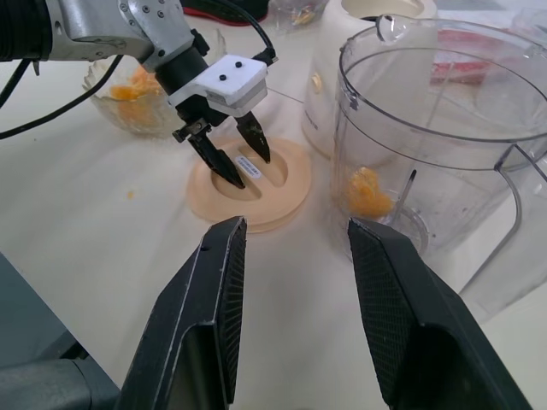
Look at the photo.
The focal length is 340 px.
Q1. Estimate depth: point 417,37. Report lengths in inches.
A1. 9.1 inches.

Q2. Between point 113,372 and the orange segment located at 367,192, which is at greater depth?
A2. Point 113,372.

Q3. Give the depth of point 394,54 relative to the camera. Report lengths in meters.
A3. 0.239 meters.

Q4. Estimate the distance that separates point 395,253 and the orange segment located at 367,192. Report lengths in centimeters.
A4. 15.7 centimeters.

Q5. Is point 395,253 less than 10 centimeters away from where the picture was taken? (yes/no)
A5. Yes.

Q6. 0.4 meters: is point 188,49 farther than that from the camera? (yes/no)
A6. No.

